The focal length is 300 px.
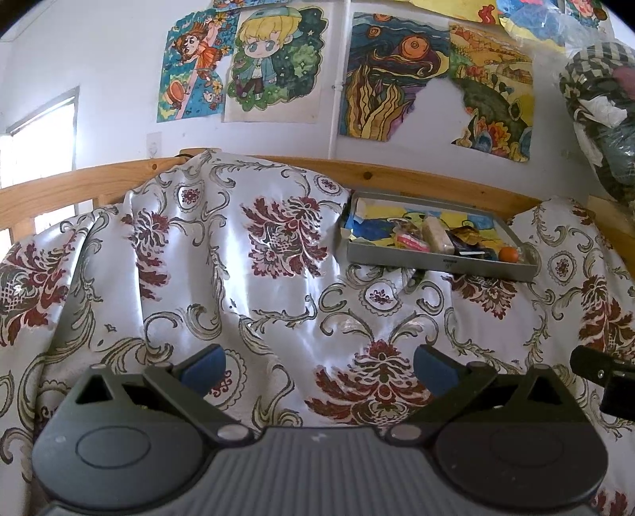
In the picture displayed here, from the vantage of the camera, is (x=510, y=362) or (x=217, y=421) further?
(x=510, y=362)

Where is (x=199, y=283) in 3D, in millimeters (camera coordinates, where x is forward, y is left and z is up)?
(352, 154, -11)

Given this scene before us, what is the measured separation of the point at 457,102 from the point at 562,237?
413mm

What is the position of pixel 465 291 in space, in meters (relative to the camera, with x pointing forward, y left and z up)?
(0.411, -0.223, -0.024)

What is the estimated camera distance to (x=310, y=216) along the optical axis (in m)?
0.487

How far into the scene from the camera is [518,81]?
0.518m

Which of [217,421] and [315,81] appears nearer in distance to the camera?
[217,421]

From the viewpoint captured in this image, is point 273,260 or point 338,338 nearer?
point 338,338

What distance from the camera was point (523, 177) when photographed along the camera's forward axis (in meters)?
0.620

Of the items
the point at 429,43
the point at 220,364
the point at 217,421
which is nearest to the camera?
the point at 217,421

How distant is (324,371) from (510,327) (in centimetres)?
28.4

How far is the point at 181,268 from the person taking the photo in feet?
1.171

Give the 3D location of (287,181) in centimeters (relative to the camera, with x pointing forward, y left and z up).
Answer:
(51.8, 6.0, 17.3)

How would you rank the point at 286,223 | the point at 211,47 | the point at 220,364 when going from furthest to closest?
the point at 211,47, the point at 286,223, the point at 220,364

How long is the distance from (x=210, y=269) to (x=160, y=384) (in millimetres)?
297

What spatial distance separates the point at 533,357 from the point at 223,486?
422mm

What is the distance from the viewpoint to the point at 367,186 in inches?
25.20

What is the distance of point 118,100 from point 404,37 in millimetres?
906

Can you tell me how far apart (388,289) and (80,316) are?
388mm

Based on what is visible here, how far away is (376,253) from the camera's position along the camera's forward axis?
449mm

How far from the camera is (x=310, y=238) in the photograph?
1.525 feet

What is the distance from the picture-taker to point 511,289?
0.403 metres

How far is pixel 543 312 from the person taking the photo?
14.72 inches
